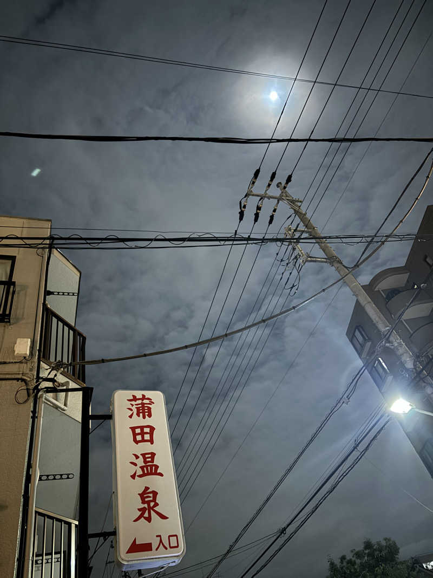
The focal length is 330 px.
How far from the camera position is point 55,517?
7297mm

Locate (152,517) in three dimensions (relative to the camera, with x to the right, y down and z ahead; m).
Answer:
(-1.01, 3.64, 5.21)

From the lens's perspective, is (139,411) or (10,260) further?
(10,260)

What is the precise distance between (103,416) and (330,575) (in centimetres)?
3750

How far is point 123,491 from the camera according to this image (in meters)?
5.38

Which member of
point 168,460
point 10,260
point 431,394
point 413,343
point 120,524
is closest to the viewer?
point 120,524

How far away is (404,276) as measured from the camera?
85.1 ft

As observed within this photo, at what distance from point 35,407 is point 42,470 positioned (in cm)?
195

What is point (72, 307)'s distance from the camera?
435 inches

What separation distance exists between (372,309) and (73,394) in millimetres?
8611

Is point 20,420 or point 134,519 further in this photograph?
point 20,420

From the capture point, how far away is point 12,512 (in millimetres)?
5867

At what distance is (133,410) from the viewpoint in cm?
668

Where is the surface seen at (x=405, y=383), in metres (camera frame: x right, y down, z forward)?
(4.67, 2.33, 8.08)

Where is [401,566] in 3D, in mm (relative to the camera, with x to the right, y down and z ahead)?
(16400, 24565, 28922)

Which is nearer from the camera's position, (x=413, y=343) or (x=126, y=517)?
(x=126, y=517)

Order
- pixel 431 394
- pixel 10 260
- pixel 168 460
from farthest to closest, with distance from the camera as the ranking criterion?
pixel 10 260 > pixel 431 394 > pixel 168 460

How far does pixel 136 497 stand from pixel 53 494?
13.0 feet

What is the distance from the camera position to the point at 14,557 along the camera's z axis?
5.51m

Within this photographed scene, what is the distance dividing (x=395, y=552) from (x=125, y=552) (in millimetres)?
37858

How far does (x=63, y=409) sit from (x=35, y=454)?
71.6 inches

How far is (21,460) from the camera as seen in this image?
251 inches

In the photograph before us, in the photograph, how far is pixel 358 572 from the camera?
98.2 ft
